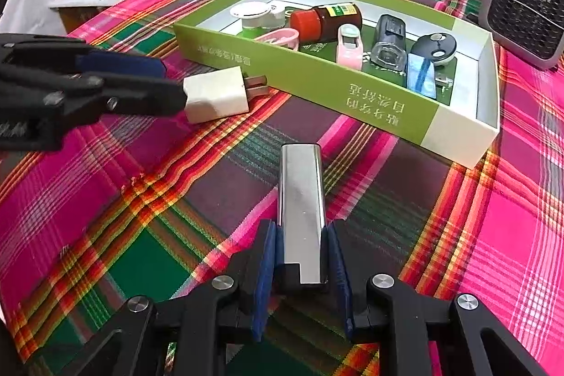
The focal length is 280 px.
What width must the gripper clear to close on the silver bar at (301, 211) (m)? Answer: 0.021 m
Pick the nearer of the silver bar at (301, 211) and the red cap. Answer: the silver bar
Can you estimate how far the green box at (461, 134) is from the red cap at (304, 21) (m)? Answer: 0.144 m
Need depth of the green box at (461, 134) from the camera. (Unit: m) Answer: 0.134 m
